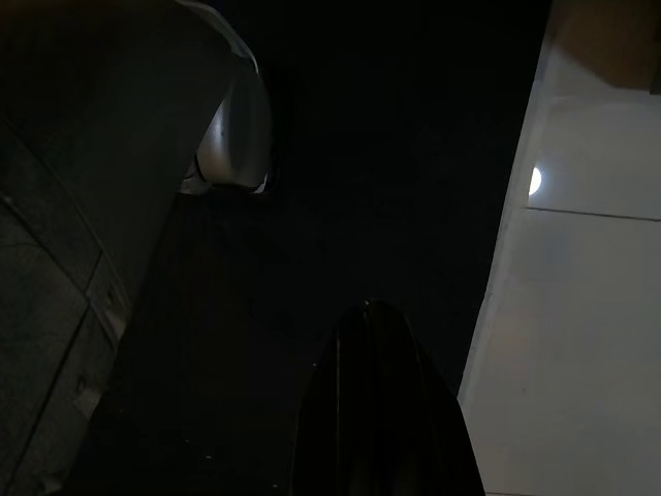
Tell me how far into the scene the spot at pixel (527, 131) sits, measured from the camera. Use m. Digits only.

0.563

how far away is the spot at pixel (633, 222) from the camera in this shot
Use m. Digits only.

0.598

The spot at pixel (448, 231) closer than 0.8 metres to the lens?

yes

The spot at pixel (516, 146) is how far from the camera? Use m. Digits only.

0.565

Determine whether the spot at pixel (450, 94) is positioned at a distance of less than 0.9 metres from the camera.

yes

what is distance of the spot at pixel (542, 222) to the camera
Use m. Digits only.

0.601

